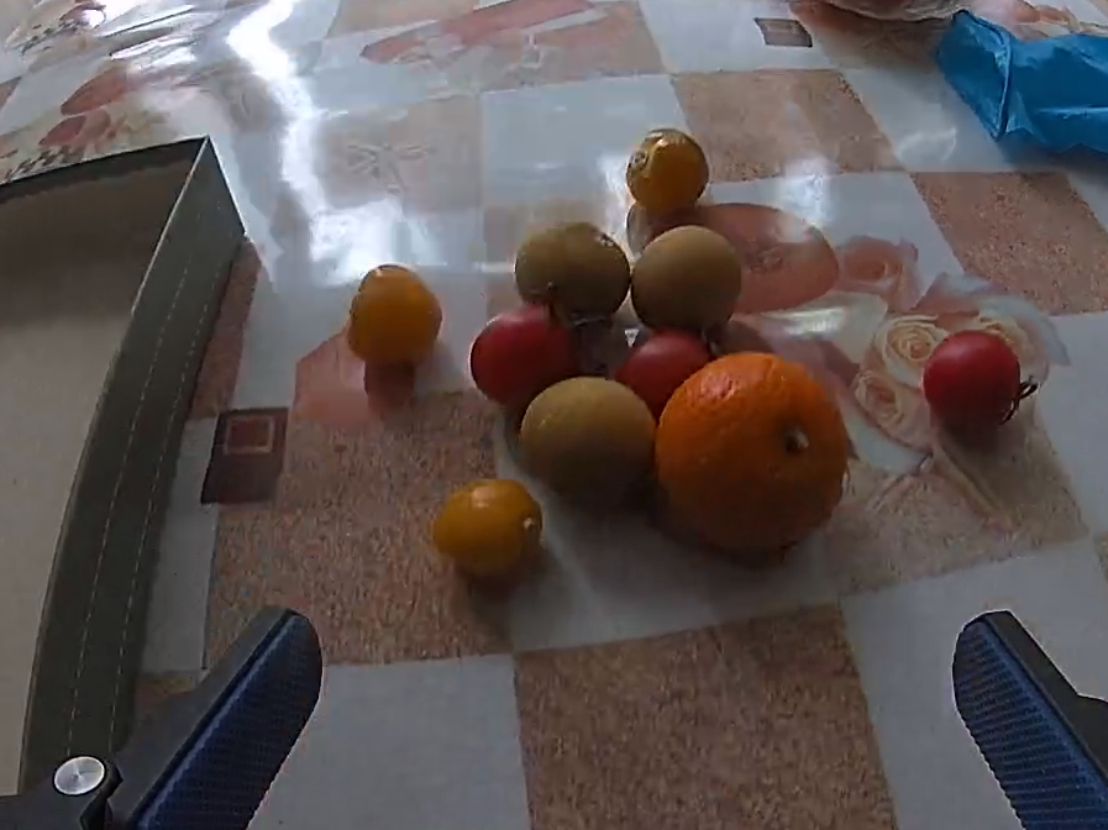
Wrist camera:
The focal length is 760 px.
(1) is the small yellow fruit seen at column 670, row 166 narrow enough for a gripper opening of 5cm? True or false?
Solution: true
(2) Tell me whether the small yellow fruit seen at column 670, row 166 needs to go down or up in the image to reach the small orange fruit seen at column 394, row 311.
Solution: down
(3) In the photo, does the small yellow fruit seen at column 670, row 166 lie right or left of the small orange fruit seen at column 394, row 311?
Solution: right
